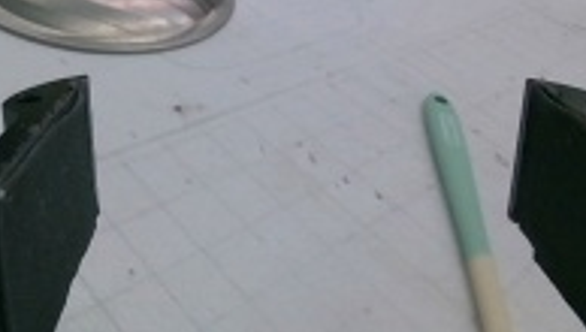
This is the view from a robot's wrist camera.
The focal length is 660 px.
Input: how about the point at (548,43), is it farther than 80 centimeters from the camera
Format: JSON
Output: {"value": false}
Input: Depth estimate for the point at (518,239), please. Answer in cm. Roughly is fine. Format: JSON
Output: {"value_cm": 26}
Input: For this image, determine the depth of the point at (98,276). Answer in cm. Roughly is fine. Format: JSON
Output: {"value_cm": 20}
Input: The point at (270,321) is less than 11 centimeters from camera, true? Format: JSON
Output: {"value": false}
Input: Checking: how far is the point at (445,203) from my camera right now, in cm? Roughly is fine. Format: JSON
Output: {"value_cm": 27}
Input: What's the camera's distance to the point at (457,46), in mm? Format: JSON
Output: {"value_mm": 380}
